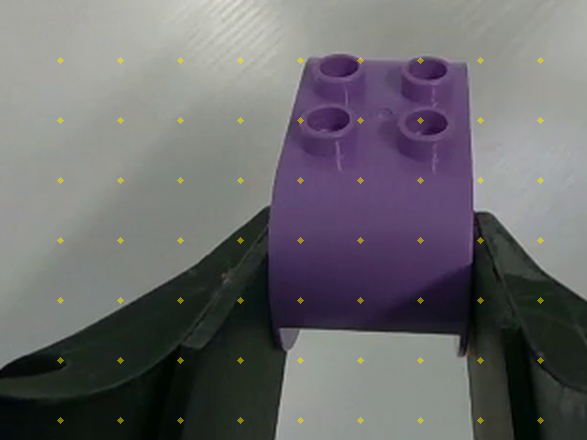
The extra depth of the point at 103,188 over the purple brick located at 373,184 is 19.2 centimetres.
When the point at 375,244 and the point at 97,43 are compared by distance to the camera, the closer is the point at 375,244.
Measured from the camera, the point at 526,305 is 9.2 centimetres away.
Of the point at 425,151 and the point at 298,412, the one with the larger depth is the point at 298,412.
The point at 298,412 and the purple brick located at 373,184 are 24.2 centimetres apart.
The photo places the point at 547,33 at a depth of 33.9 centimetres.
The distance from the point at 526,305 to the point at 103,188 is 25.2 centimetres.
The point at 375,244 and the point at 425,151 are 1.8 centimetres apart.
